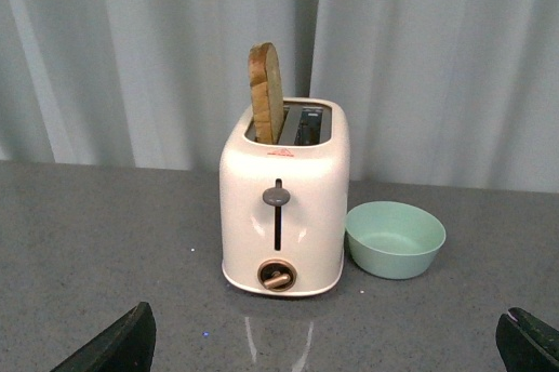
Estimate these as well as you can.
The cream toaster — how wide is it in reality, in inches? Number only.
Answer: 4.7
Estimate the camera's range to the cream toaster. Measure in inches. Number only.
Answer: 14.7
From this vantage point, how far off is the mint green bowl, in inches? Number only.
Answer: 22.5
